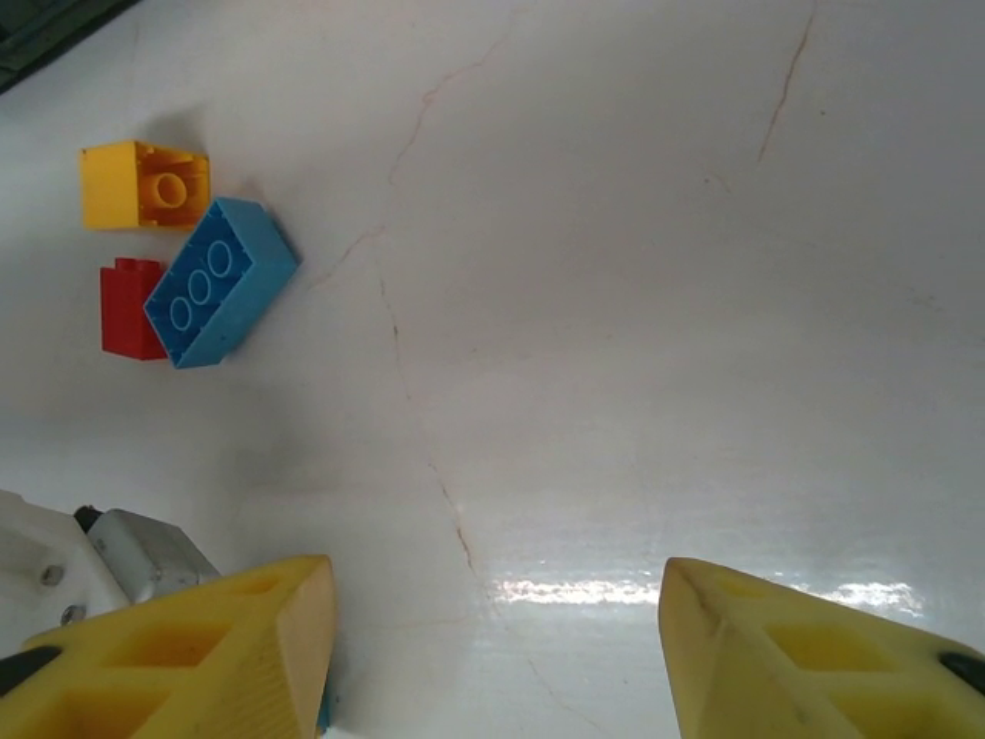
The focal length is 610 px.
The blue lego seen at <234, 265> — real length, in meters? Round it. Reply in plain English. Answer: Measured along its longest side, the blue lego seen at <234, 265> is about 0.07 m.
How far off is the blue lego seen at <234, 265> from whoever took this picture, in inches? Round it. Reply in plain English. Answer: The blue lego seen at <234, 265> lies at roughly 8 in from the camera.
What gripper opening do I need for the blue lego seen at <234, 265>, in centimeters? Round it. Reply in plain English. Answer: The span of the blue lego seen at <234, 265> from edge to edge is 4 cm.
